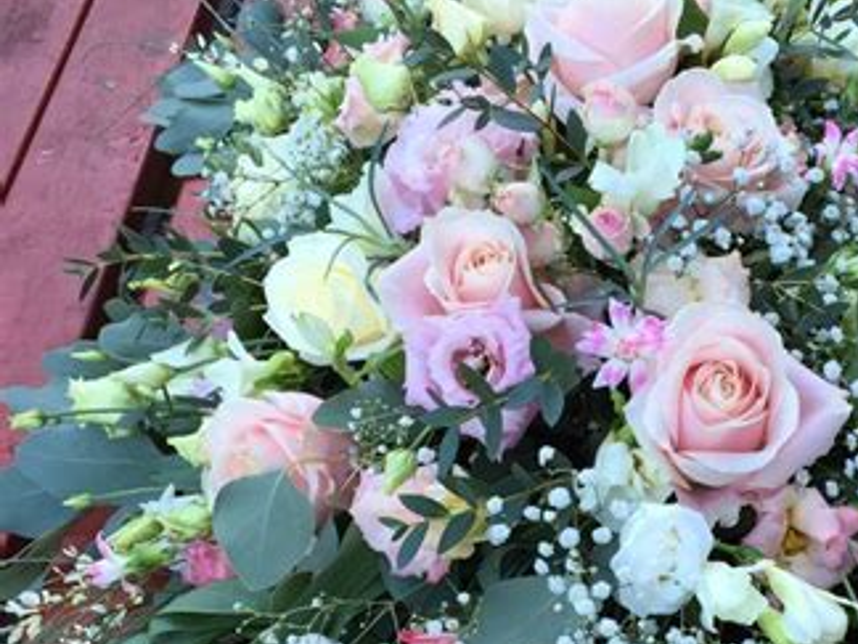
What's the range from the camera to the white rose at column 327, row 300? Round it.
It's roughly 41 in from the lens.
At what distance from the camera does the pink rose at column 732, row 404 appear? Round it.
Approximately 38 in.
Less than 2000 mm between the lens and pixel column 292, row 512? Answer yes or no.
Yes
